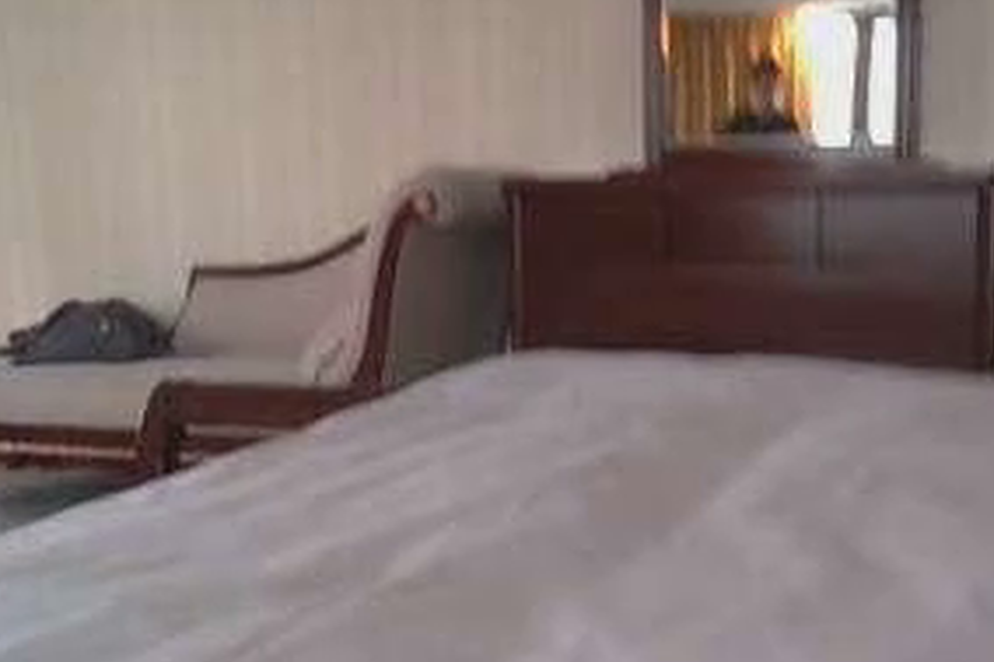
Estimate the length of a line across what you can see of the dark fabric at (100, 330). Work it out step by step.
Actual size ~ 44.5 cm
Opposite edges: (11, 335), (161, 327)
Size in pixels = sqrt((161 - 11)**2 + (335 - 327)**2) = 150 px
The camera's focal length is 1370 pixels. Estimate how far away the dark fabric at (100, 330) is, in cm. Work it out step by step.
Distance = focal length * actual size / size in pixels = 1370 * 44.5 / 150 = 406.4 cm
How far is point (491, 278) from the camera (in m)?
3.508
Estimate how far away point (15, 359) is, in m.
3.912
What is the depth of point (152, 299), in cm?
419.0
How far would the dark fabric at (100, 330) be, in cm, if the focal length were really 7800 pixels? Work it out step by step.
Distance = focal length * actual size / size in pixels = 7800 * 44.5 / 150 = 2314.0 cm
